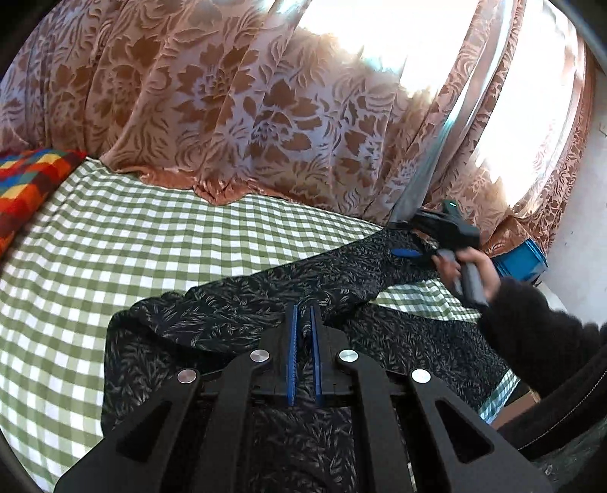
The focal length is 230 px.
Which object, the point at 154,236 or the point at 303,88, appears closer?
the point at 154,236

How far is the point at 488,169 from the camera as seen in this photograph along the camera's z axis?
520 millimetres

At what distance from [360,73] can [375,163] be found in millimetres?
217

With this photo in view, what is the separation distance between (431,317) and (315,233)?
0.289 m

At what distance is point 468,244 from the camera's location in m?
0.314

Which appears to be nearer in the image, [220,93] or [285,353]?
[285,353]

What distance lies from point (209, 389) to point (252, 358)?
2.0 centimetres

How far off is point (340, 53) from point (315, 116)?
145 millimetres

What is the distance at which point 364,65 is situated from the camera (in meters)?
0.335

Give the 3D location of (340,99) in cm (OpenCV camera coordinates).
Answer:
(7.3, -30.4, 38.5)

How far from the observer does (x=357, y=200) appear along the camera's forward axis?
23.28 inches

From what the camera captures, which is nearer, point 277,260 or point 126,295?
point 126,295

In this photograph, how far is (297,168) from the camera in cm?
49.7

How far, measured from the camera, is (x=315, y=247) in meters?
0.421

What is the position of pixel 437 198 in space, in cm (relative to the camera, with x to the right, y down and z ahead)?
(36.8, -15.2, 55.7)

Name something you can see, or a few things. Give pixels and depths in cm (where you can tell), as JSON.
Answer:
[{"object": "brown floral curtain", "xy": [227, 94], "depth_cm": 30.5}, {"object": "multicoloured pillow", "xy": [27, 182]}, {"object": "blue crate", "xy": [520, 261]}, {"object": "green-and-white checked bed sheet", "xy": [151, 235], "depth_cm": 28.6}]

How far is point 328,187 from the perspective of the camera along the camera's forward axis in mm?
550

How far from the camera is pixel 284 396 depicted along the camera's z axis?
0.064 meters
